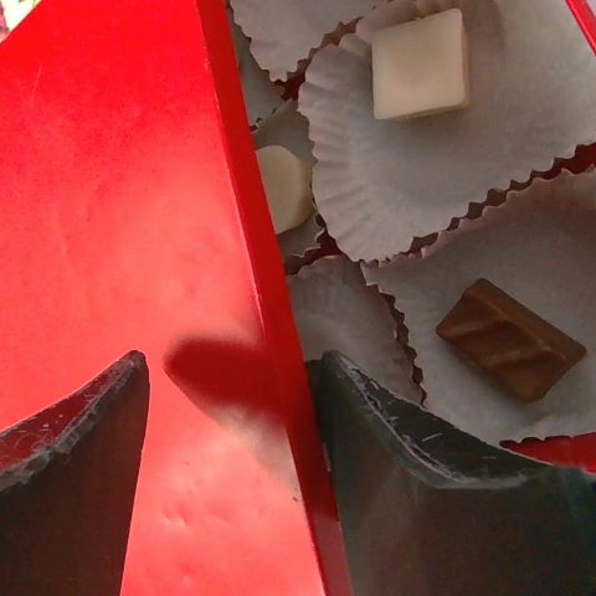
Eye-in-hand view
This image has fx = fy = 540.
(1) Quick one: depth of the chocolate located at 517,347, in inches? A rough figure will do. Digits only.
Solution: 6
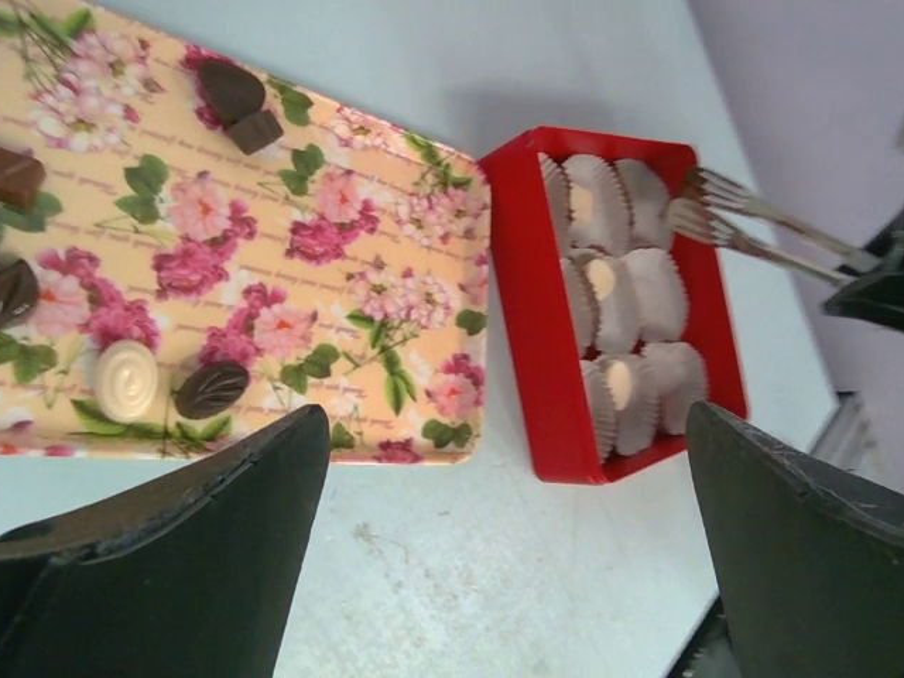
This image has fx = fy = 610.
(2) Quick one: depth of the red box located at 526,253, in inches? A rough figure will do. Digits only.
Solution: 17
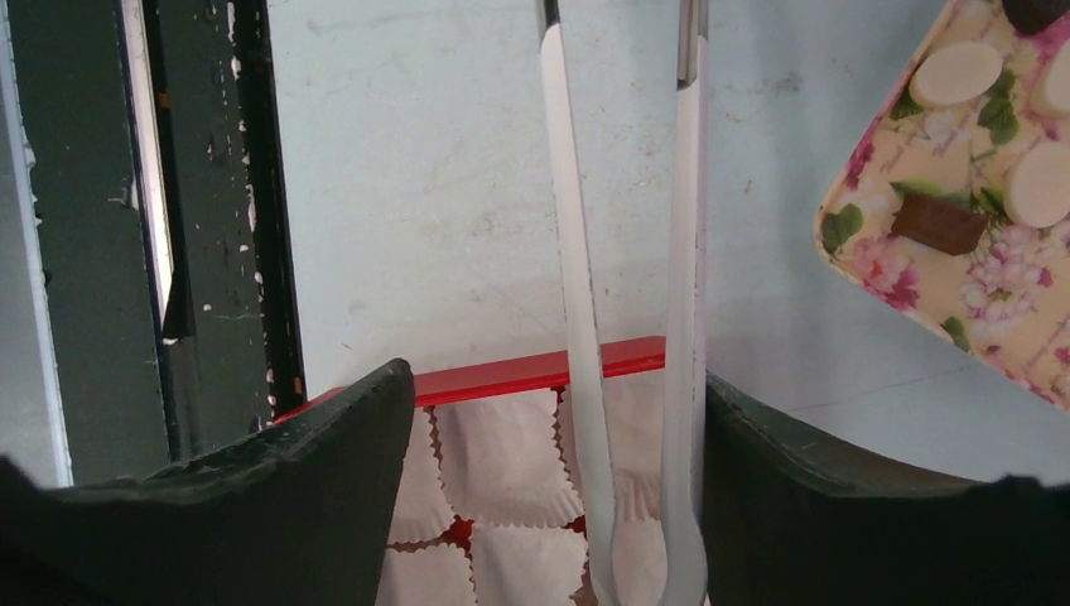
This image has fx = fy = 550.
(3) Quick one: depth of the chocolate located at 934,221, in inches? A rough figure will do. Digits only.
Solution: 10
